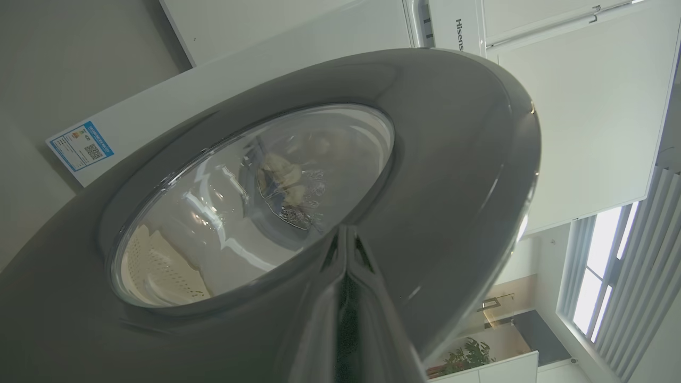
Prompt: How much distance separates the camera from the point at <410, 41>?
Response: 35.4 cm

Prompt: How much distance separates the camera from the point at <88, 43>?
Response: 51.3 cm

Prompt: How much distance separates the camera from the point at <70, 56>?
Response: 47.2 cm

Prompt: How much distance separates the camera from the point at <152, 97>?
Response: 39.4 cm

